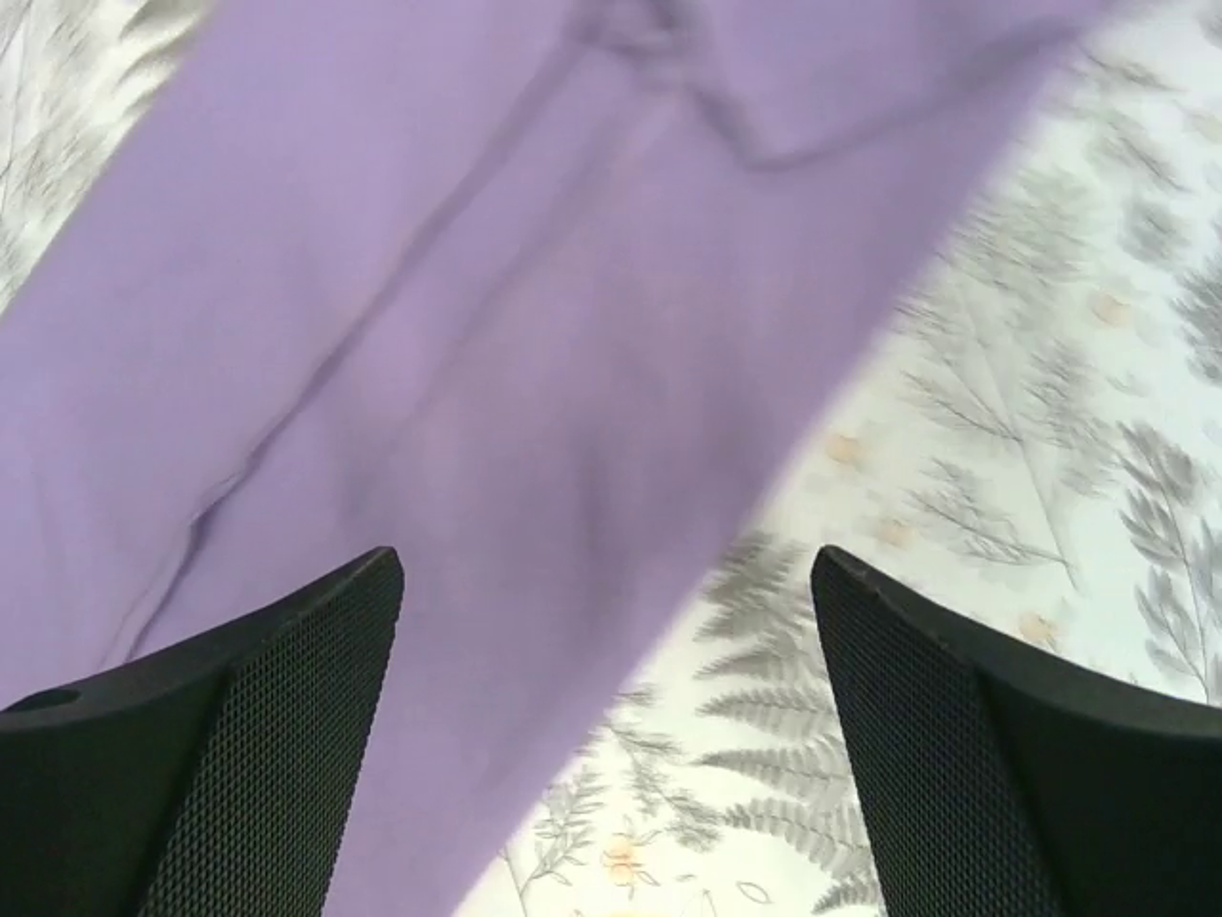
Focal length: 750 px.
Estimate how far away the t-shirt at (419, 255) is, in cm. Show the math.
Actual size ≈ 24.8 cm
Opposite edges: (172, 78), (758, 497)
Size in pixels = sqrt((758 - 172)^2 + (497 - 78)^2) = 720 px
Distance = focal length * actual size / size in pixels = 750 * 24.8 / 720 = 25.8 cm
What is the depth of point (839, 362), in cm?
24.7
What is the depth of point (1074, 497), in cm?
24.4
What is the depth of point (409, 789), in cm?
26.6
